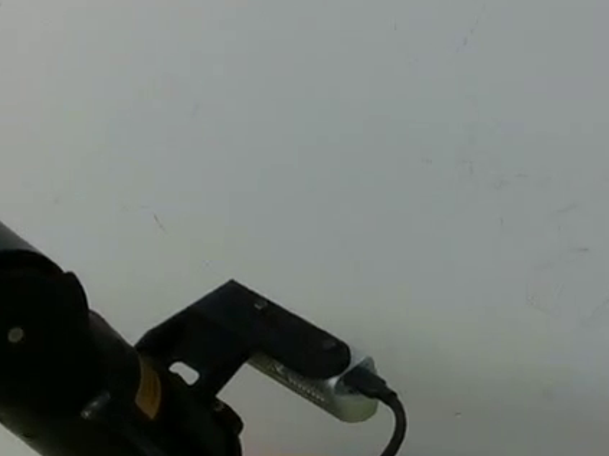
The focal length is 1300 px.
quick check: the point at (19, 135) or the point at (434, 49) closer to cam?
The point at (434, 49)

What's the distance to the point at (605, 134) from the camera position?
0.62 metres

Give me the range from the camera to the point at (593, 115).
0.62 metres

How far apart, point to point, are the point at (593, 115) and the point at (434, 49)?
0.08 metres

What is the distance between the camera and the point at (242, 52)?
0.68 metres

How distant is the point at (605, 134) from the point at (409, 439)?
0.25 metres

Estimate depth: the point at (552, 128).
0.63 metres

